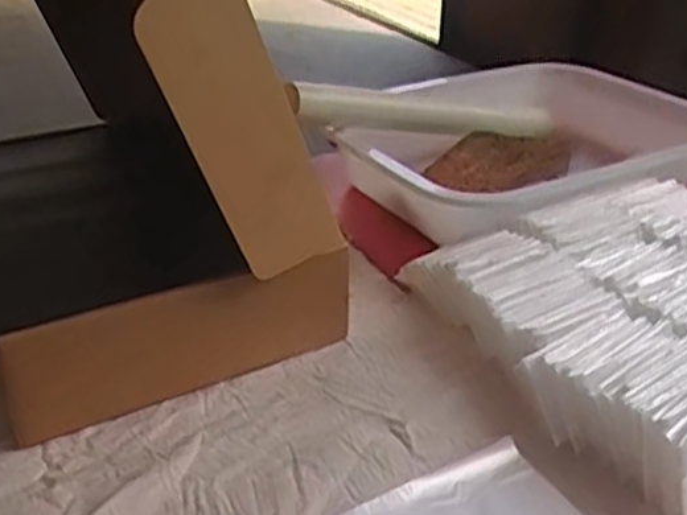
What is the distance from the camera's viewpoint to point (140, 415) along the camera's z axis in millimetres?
576

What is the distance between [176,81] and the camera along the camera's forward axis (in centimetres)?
52.4

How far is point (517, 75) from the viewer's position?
3.439ft

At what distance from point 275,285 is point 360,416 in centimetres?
10.8

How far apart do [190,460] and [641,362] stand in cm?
29.8

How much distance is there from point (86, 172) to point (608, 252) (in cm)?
48.3

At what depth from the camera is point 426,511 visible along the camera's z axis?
1.602ft

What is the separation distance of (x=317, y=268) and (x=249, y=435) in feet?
0.413

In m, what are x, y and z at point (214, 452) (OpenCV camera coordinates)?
(-0.084, 0.127, 0.543)

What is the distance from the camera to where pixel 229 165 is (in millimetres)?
613

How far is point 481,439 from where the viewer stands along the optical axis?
553mm

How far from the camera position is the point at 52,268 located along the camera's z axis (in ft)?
2.276

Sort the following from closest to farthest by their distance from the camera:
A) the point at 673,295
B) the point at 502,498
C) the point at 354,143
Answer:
1. the point at 502,498
2. the point at 673,295
3. the point at 354,143

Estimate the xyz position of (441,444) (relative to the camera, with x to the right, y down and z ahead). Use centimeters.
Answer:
(6.5, 12.3, 55.3)

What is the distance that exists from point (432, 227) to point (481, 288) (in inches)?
5.82

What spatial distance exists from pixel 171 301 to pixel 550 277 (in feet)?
0.923

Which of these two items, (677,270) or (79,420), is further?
(677,270)

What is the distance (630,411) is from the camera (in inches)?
20.41

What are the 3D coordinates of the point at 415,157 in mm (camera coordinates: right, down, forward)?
(78, -108, 912)

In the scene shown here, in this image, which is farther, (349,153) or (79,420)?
(349,153)

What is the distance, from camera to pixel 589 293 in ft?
2.030

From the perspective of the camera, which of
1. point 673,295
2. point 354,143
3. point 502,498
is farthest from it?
point 354,143
